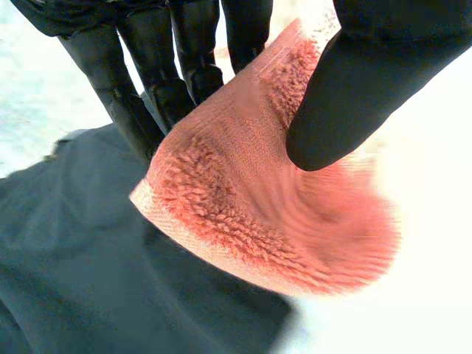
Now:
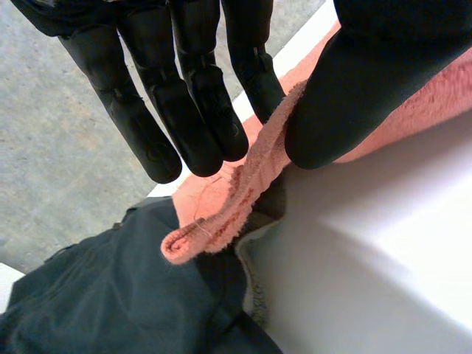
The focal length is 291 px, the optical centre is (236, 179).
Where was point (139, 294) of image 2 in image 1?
[95, 203]
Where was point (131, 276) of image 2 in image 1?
[84, 191]
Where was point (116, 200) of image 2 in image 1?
[42, 133]
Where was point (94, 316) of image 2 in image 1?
[50, 228]
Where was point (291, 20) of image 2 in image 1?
out of view
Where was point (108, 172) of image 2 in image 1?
[29, 103]
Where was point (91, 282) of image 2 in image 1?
[39, 204]
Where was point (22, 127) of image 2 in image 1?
out of view
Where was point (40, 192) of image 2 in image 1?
out of view
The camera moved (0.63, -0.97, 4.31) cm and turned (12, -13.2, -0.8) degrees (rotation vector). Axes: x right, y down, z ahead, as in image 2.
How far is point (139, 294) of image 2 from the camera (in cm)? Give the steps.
Same point in image 1: (95, 203)
Lens distortion: small
With the camera's turn undone = (95, 203) rotated by (-12, 13.2, 0.8) degrees = (167, 261)
Disparity in y = 261 - 294 = -33 px
Pixels from centre = 261 - 179 = 82 px
Depth = (focal length * move down - pixels from centre * move ahead) / disparity = (291 * (-0.97) - 82 * 4.31) / (-33) = (-282.27 - 353.42) / (-33) = -635.69 / (-33) = 19.3 cm
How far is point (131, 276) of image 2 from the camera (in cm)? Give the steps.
Same point in image 1: (84, 191)
Lens distortion: small
With the camera's turn undone = (84, 191) rotated by (-12, 13.2, 0.8) degrees = (158, 248)
Disparity in y = 248 - 276 = -28 px
Pixels from centre = 248 - 179 = 69 px
Depth = (focal length * move down - pixels from centre * move ahead) / disparity = (291 * (-0.97) - 69 * 4.31) / (-28) = (-282.27 - 297.39) / (-28) = -579.66 / (-28) = 20.7 cm
